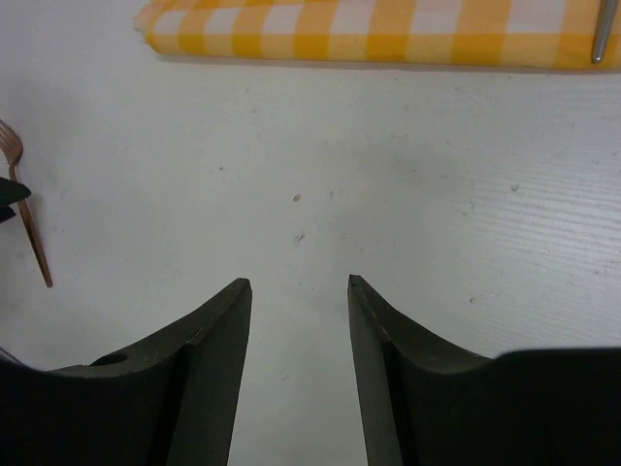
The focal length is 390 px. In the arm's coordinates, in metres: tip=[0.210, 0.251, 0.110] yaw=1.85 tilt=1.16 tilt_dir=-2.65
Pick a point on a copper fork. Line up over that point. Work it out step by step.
Copper fork: at (12, 146)
Spot straight below the gripper: (367, 300)
Error right in the image: about -0.375 m
Error up in the image: about 0.172 m
Image right, in the arm's axes = (cos(yaw), sin(yaw)) = (cos(1.85), sin(1.85)) = (-0.276, 0.961)
Image up, in the arm's axes = (-sin(yaw), cos(yaw)) = (-0.961, -0.276)
Move = error right * image right + error up * image up = -0.375 * (-0.276, 0.961) + 0.172 * (-0.961, -0.276) = (-0.062, -0.408) m
Target = tip + move = (0.210, 0.251) + (-0.062, -0.408) = (0.148, -0.157) m
Length of the move = sqrt((-0.062)^2 + (-0.408)^2) = 0.413 m
Lined up already (within 0.02 m)? 0.413 >= 0.02, so no
